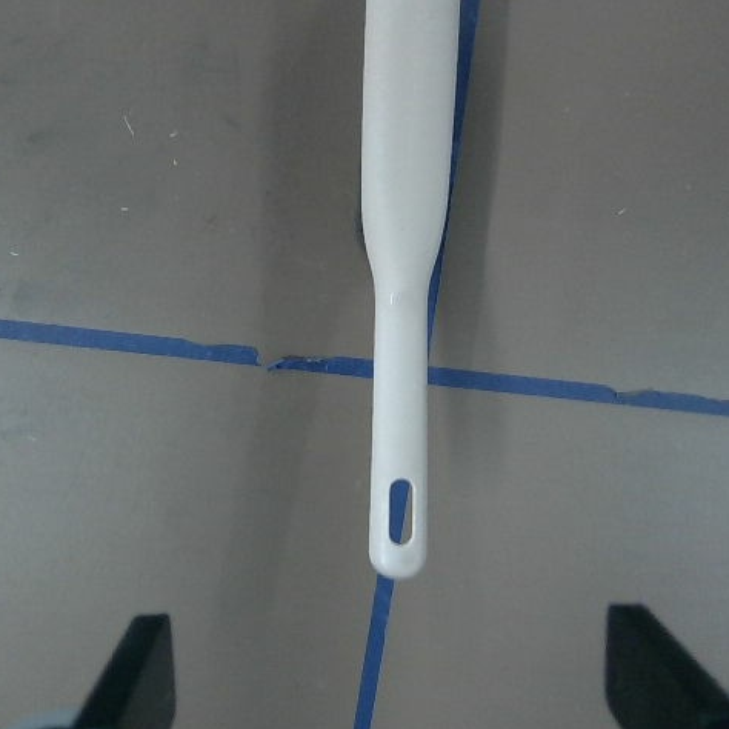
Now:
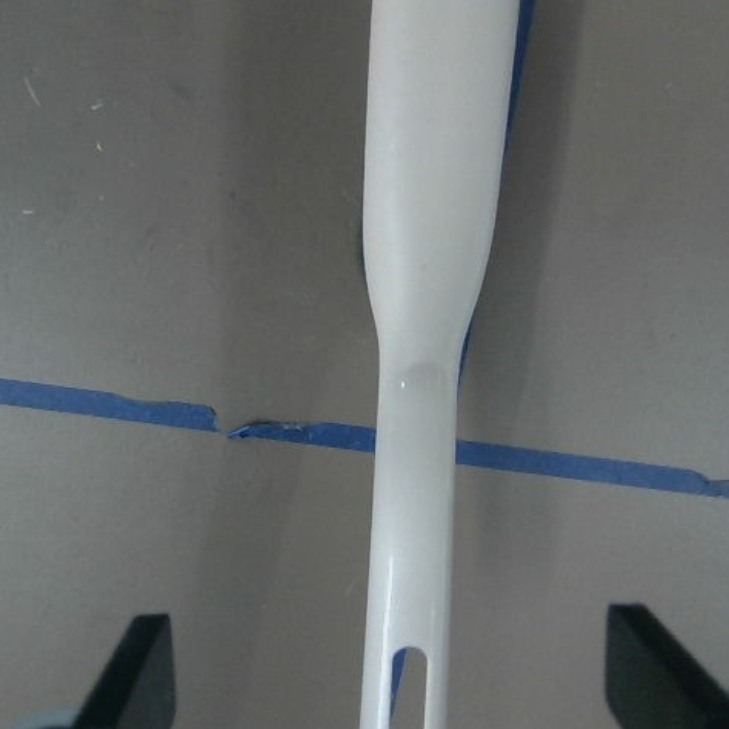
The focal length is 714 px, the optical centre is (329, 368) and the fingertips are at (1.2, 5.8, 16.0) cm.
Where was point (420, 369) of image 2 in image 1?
[402, 296]
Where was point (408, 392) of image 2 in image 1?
[394, 311]
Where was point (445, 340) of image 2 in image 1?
[418, 277]
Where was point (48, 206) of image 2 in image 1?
[139, 205]
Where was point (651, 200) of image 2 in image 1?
[559, 190]
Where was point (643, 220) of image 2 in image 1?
[555, 204]
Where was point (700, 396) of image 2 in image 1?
[606, 329]
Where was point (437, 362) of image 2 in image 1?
[413, 290]
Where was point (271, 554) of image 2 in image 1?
[299, 457]
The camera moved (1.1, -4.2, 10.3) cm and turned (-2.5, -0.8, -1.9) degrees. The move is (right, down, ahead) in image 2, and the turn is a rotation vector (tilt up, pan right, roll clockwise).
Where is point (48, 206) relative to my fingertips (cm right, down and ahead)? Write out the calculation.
Match in image 1: (139, 205)
Lens distortion: small
With the camera's turn undone = (139, 205) rotated by (2.5, 0.8, 1.9) degrees = (154, 166)
Shift in x = 154 - 48 = 106 px
Pixels from centre = 154 - 329 = -175 px
Depth = (focal length * move right - pixels from centre * move ahead) / shift = (714 * 1.1 - (-175) * 10.3) / 106 = (785.4 - (-1802.5)) / 106 = 2587.9 / 106 = 24.4 cm
Right of the camera = (x - centre x) * depth / focal length = (48 - 329) * 24.4 / 714 = -9.6 cm
Down from the camera = (y - centre y) * depth / focal length = (206 - 368) * 24.4 / 714 = -5.5 cm
From the fingertips = (right, down, depth) - fingertips = (-9.6, -5.5, 24.4) - (1.2, 5.8, 16.0) = (-10.8, -11.3, 8.4) cm
Between the fingers? no
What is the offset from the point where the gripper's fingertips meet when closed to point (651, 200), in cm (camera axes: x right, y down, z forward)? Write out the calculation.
Match in image 1: (559, 190)
Lens distortion: small
With the camera's turn undone = (559, 190) rotated by (2.5, 0.8, 1.9) degrees = (579, 164)
Shift in x = 579 - 651 = -72 px
Pixels from centre = 579 - 329 = 250 px
Depth = (focal length * move right - pixels from centre * move ahead) / shift = (714 * 1.1 - 250 * 10.3) / (-72) = (785.4 - 2575) / (-72) = -1789.6 / (-72) = 24.9 cm
Right of the camera = (x - centre x) * depth / focal length = (651 - 329) * 24.9 / 714 = 11.2 cm
Down from the camera = (y - centre y) * depth / focal length = (200 - 368) * 24.9 / 714 = -5.9 cm
From the fingertips = (right, down, depth) - fingertips = (11.2, -5.9, 24.9) - (1.2, 5.8, 16.0) = (10.0, -11.7, 8.9) cm
Between the fingers? no
